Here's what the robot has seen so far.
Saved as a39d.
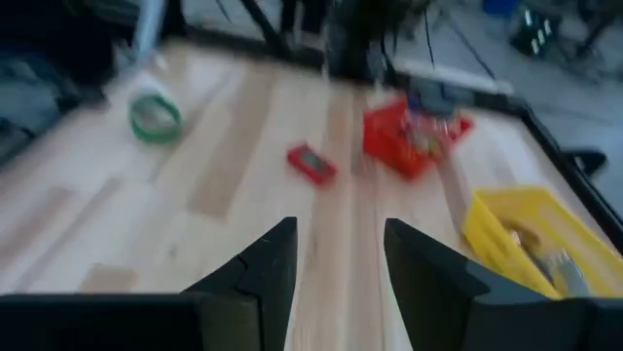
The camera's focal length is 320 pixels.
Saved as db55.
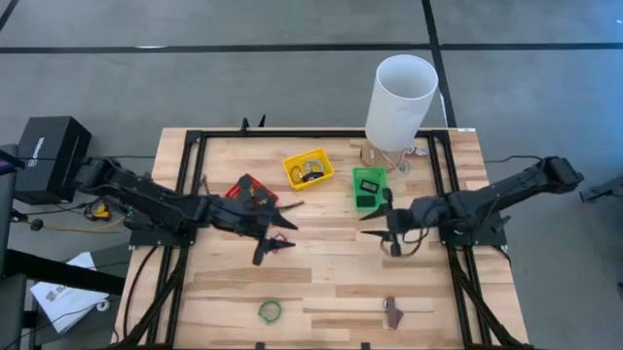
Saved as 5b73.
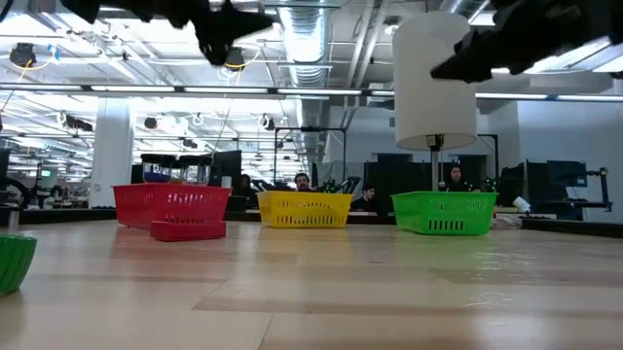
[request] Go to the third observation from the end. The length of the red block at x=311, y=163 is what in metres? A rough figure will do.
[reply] 0.07
